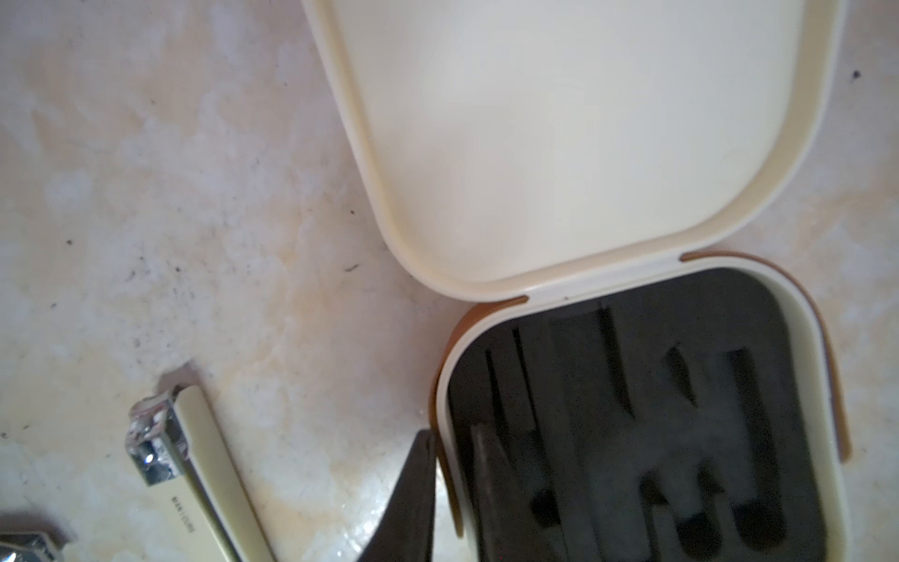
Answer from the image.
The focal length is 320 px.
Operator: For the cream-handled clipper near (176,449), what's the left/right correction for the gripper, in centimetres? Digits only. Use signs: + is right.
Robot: -9.2
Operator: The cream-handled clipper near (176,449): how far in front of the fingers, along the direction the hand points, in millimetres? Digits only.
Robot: 6
